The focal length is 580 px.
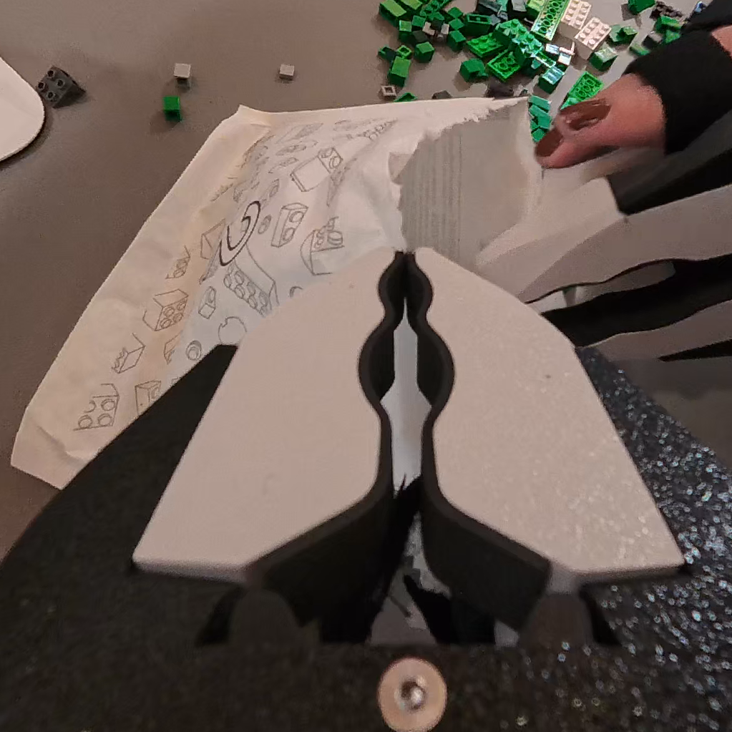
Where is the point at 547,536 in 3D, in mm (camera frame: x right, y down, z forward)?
(21, 19, 68)

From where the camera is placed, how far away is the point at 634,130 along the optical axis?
15.2 centimetres

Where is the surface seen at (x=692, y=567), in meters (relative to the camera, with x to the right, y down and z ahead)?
(0.036, 0.022, 0.065)

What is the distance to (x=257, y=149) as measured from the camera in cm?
20.7

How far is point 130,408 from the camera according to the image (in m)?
0.238

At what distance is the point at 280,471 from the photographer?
0.078 metres

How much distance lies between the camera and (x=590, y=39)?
1.198 feet

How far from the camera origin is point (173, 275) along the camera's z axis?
9.84 inches

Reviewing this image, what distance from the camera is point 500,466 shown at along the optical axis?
76 millimetres

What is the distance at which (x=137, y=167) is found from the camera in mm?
292

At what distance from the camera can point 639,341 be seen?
18.2cm

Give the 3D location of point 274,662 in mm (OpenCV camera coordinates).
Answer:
(-8, 26, 56)
